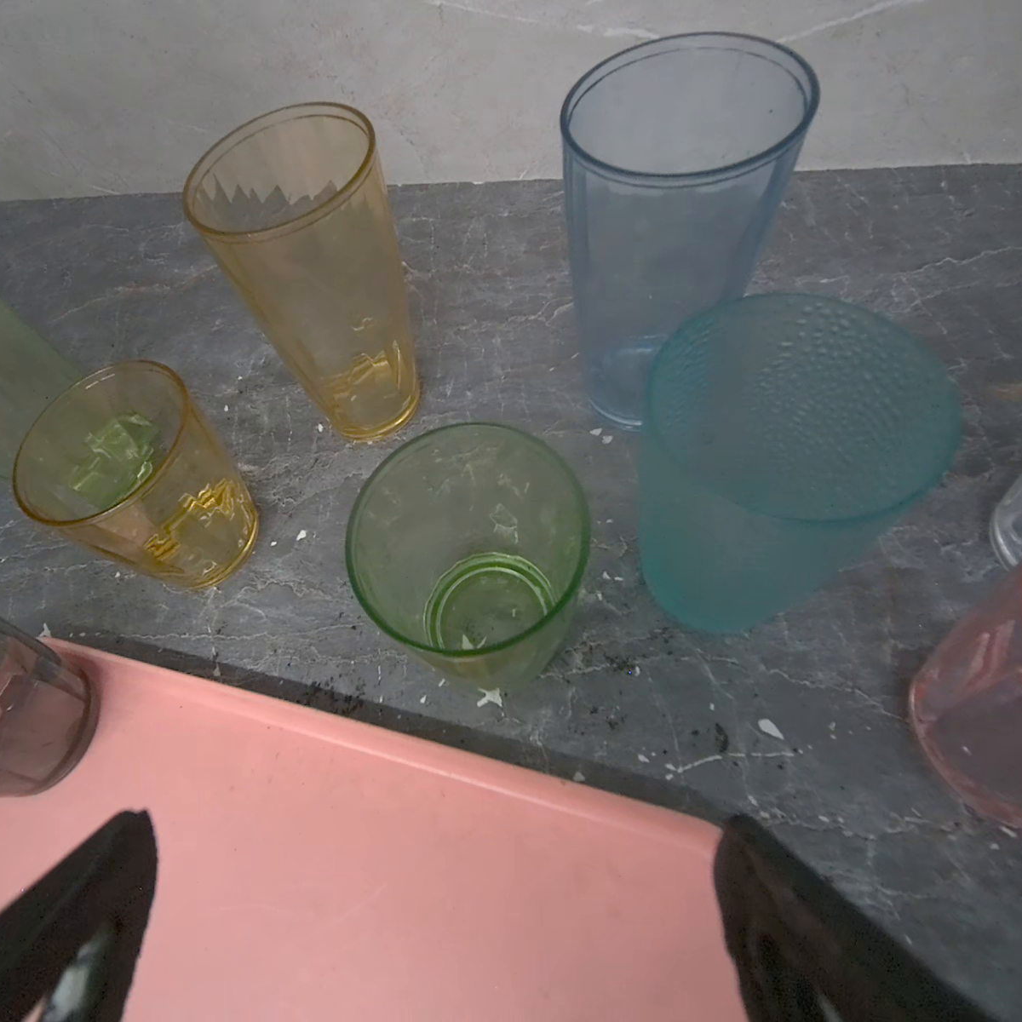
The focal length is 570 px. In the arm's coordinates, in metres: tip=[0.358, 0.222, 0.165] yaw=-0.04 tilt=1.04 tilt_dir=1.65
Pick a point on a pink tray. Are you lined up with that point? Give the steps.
Pink tray: pixel (387, 878)
Spot straight below the gripper: (506, 870)
Gap right in the picture: about -0.047 m
Gap up in the picture: about -0.002 m
Picture right, in the arm's axes = (cos(yaw), sin(yaw)) = (cos(-0.04), sin(-0.04)) = (0.999, -0.040)
Picture up, in the arm's axes = (-sin(yaw), cos(yaw)) = (0.040, 0.999)
Move = gap right * picture right + gap up * picture up = -0.047 * (0.999, -0.040) + (-0.002) * (0.040, 0.999) = (-0.047, 0.000) m
Goal = tip + move = (0.358, 0.222) + (-0.047, 0.000) = (0.311, 0.222) m
Distance to move = sqrt((-0.047)^2 + 0.000^2) = 0.047 m
Lined up (within 0.02 m)? 0.047 >= 0.02, so no
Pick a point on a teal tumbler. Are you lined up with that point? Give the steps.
Teal tumbler: pixel (750, 519)
Spot straight below the gripper: (506, 870)
Gap right in the picture: about 0.081 m
Gap up in the picture: about 0.072 m
Picture right, in the arm's axes = (cos(yaw), sin(yaw)) = (cos(-0.04), sin(-0.04)) = (0.999, -0.040)
Picture up, in the arm's axes = (-sin(yaw), cos(yaw)) = (0.040, 0.999)
Move = gap right * picture right + gap up * picture up = 0.081 * (0.999, -0.040) + 0.072 * (0.040, 0.999) = (0.084, 0.069) m
Goal = tip + move = (0.358, 0.222) + (0.084, 0.069) = (0.442, 0.291) m
Distance to move = sqrt(0.084^2 + 0.069^2) = 0.109 m
Lined up (within 0.02 m)? 0.109 >= 0.02, so no
